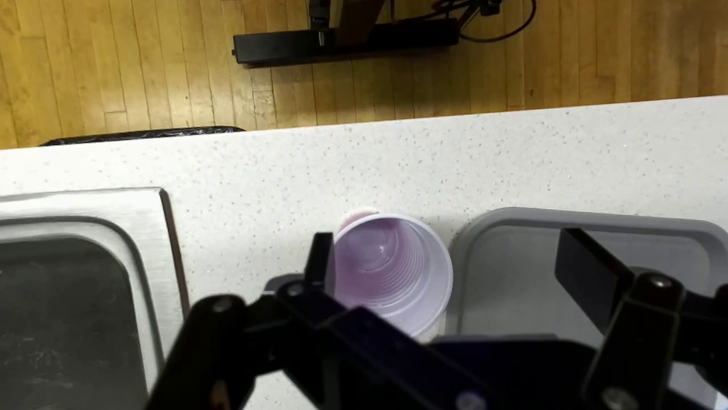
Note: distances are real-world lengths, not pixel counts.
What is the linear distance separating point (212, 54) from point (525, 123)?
103.2 centimetres

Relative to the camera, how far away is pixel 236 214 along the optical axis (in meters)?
0.381

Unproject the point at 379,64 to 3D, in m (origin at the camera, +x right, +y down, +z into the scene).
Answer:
(0.035, -0.400, 1.225)

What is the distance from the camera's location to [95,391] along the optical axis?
503 mm

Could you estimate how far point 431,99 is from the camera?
1.254m

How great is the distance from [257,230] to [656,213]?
0.399 meters

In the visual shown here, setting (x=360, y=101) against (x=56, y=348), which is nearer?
(x=56, y=348)

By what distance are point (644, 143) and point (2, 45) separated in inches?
58.33

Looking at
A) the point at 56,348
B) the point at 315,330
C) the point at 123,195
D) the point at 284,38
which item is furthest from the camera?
the point at 284,38

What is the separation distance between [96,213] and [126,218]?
2.5cm

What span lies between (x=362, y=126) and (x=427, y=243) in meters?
0.133

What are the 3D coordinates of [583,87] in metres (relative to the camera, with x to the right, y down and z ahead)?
(0.672, -0.350, 1.295)

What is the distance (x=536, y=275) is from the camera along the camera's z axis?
41.7 centimetres

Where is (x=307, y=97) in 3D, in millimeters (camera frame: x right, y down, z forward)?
(-176, -303, 1218)

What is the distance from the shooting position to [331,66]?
121.2 centimetres

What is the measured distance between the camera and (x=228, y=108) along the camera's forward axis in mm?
1200

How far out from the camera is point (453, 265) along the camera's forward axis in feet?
1.304

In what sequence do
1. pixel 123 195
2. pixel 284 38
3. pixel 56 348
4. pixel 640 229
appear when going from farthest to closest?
pixel 284 38, pixel 56 348, pixel 640 229, pixel 123 195

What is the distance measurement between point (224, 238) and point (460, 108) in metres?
1.028

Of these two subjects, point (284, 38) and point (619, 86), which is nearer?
point (284, 38)

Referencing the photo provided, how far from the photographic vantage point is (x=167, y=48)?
3.804 ft

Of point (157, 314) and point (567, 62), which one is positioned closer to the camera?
point (157, 314)

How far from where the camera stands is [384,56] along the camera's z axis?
3.979 feet
